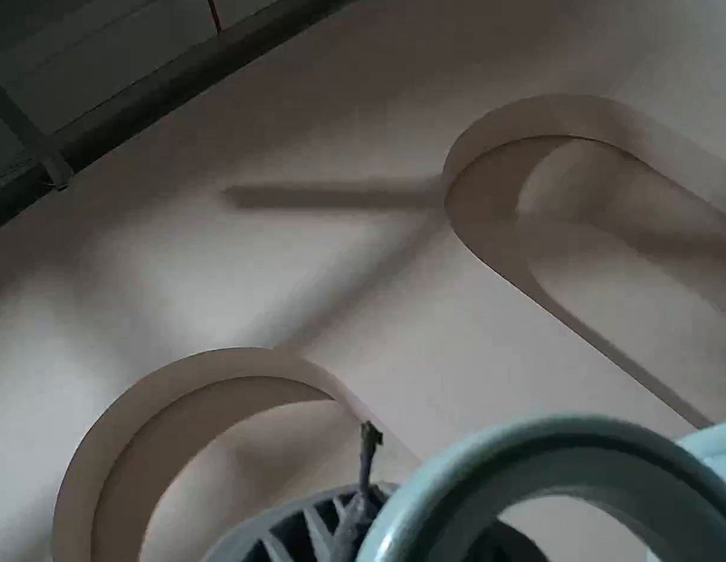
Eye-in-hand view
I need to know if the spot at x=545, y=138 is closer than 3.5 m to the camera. yep
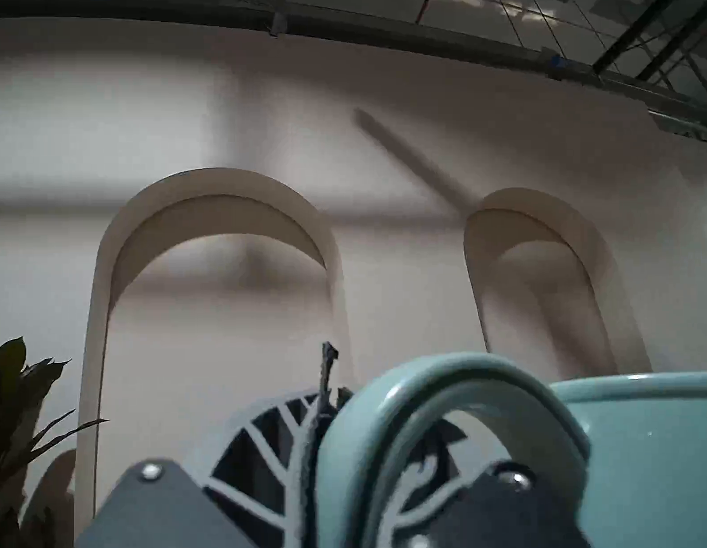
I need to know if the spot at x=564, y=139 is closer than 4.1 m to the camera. yep
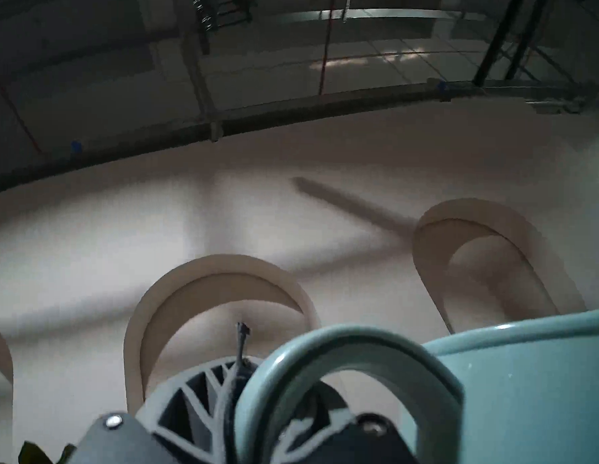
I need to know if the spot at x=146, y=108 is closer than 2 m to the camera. nope
